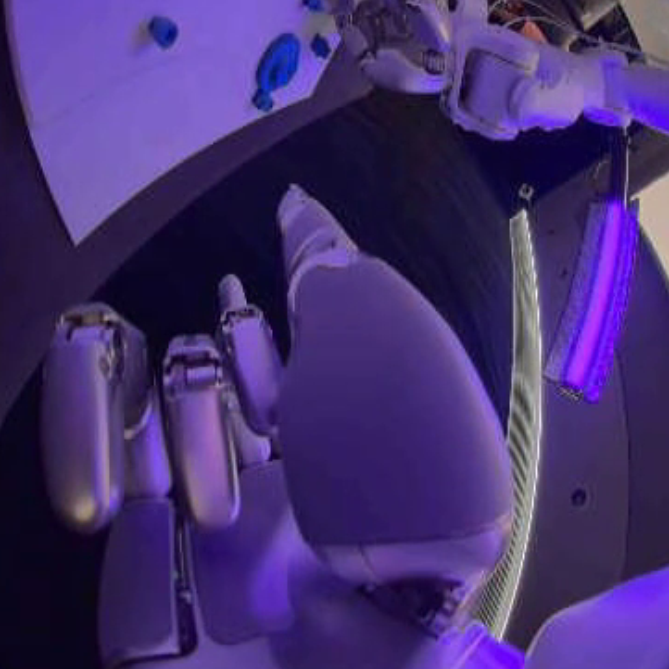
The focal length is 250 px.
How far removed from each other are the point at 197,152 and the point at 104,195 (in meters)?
0.13

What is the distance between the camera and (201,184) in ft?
0.95

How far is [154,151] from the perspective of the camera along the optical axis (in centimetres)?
16.0

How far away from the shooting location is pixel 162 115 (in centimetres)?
13.7

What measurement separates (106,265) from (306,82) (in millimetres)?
350

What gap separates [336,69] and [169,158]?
353mm

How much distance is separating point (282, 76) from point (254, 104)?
45mm

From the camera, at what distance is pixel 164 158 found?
17.8 centimetres

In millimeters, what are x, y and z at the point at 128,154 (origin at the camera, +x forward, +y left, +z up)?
(134, 162, 113)

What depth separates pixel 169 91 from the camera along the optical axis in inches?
4.93

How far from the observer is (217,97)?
18.0 centimetres

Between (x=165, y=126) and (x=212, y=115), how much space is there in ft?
0.20

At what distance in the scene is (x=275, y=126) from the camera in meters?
0.35

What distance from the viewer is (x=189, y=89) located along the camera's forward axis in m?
0.14

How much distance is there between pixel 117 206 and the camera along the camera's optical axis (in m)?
0.16

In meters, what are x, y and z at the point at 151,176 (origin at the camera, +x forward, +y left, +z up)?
(0.179, 0.175, 0.120)

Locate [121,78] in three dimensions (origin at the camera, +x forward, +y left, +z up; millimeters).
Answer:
(81, 124, 121)
